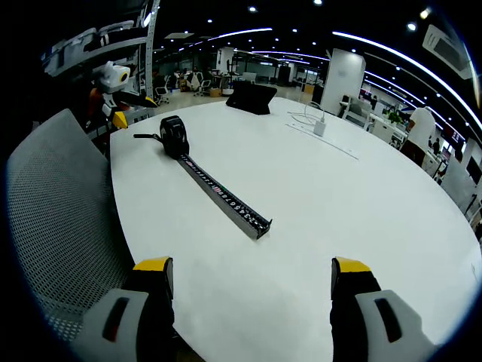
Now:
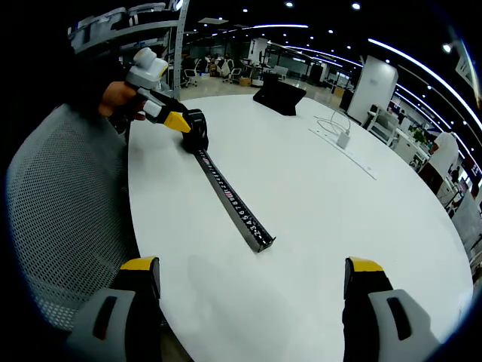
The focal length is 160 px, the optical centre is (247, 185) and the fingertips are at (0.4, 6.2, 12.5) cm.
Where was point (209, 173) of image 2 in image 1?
[194, 173]
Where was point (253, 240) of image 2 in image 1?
[249, 227]
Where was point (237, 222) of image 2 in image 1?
[230, 213]
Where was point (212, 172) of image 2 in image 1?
[197, 172]
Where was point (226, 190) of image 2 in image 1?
[213, 186]
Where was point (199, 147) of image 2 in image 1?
[181, 152]
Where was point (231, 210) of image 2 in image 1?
[222, 203]
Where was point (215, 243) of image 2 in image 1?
[211, 238]
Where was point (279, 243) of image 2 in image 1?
[276, 227]
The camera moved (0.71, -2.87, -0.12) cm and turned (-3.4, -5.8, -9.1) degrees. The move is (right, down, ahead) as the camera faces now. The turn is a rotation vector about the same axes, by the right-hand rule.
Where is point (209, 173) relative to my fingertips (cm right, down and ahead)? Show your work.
In image 1: (194, 173)
Lens distortion: small
With the camera's turn undone = (194, 173) rotated by (3.4, 5.8, 9.1) degrees = (214, 157)
Parallax in y = 157 - 173 = -16 px
Pixels from centre = 157 - 185 = -28 px
Depth = (focal length * move down - pixels from centre * move ahead) / parallax = (160 * (-2.87) - (-28) * (-0.12)) / (-16) = (-459.2 - 3.36) / (-16) = -462.56 / (-16) = 28.9 cm
Right of the camera = (x - centre x) * depth / focal length = (209 - 247) * 28.9 / 160 = -6.9 cm
Down from the camera = (y - centre y) * depth / focal length = (173 - 185) * 28.9 / 160 = -2.2 cm
From the fingertips = (right, down, depth) - fingertips = (-6.9, -2.2, 28.9) - (0.4, 6.2, 12.5) = (-7.3, -8.4, 16.4) cm
Would closing now pinch that exact spot? no
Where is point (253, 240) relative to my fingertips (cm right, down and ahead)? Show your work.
In image 1: (249, 227)
Lens distortion: small
With the camera's turn undone = (249, 227) rotated by (3.4, 5.8, 9.1) degrees = (259, 218)
Parallax in y = 218 - 240 = -22 px
Pixels from centre = 218 - 185 = 33 px
Depth = (focal length * move down - pixels from centre * move ahead) / parallax = (160 * (-2.87) - 33 * (-0.12)) / (-22) = (-459.2 - (-3.96)) / (-22) = -455.24 / (-22) = 20.7 cm
Right of the camera ≈ 0.9 cm
Down from the camera ≈ 7.5 cm
From the fingertips = (right, down, depth) - fingertips = (0.9, 7.5, 20.7) - (0.4, 6.2, 12.5) = (0.5, 1.3, 8.2) cm
Would closing now pinch that exact spot? no
